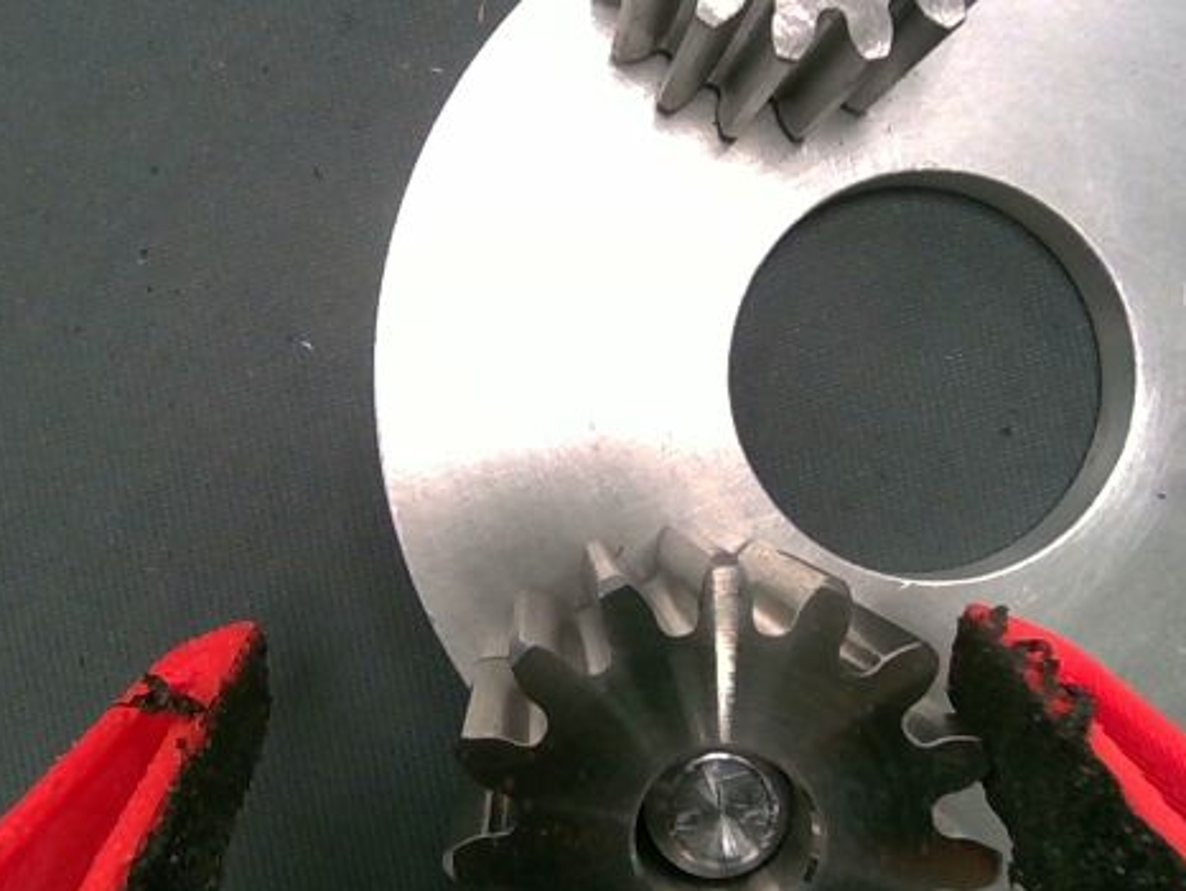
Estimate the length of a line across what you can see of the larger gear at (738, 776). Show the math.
True size ≈ 4.5 cm
Edge pixels: (474, 776), (978, 776)
Size in pixels = 978 - 474 = 504 px
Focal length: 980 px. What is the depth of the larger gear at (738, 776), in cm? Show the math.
Depth = focal length × true size / size in pixels = 980 × 4.5 / 504 = 8.8 cm
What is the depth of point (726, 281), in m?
0.125
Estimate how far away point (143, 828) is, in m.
0.071
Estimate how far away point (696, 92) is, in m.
0.122
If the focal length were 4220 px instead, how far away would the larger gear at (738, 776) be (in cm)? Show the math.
Depth = focal length × true size / size in pixels = 4220 × 4.5 / 504 = 37.7 cm
